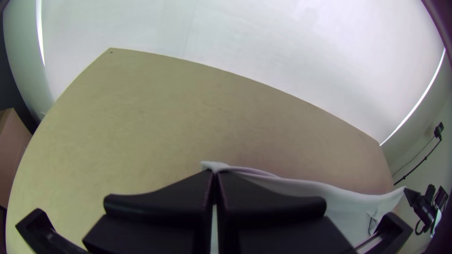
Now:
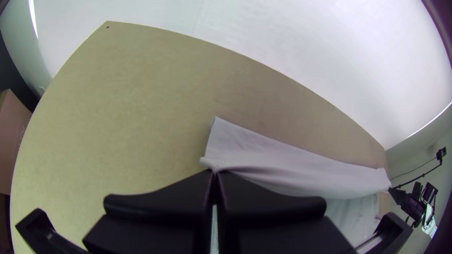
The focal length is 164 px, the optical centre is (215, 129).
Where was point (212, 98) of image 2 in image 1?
[205, 104]
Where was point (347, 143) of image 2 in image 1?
[339, 138]
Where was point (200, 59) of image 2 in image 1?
[192, 76]
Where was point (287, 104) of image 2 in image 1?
[273, 108]
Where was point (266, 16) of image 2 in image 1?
[245, 35]
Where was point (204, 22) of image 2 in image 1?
[193, 46]
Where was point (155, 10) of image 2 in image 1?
[152, 38]
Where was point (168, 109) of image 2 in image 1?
[168, 113]
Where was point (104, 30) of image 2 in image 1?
[107, 55]
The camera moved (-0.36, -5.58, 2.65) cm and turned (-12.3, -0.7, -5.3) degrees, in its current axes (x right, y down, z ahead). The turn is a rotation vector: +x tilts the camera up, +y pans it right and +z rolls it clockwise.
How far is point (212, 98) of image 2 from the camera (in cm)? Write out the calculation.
Match in image 1: (205, 104)
Lens distortion: small
Corrected for the turn = (205, 104) rotated by (12.3, 0.7, 5.3) degrees = (211, 65)
Disparity in y = 65 − 98 = -33 px
Pixels from centre = 65 − 129 = -64 px
Depth = (focal length × move down − pixels from centre × move ahead) ÷ disparity = (164 × (-5.58) − (-64) × 2.65) ÷ (-33) = (-915.12 − (-169.6)) ÷ (-33) = -745.52 ÷ (-33) = 22.6 cm
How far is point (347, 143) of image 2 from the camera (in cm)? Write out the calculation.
Match in image 1: (339, 138)
Lens distortion: too large to triangulate
Depth ≈ 32.4 cm
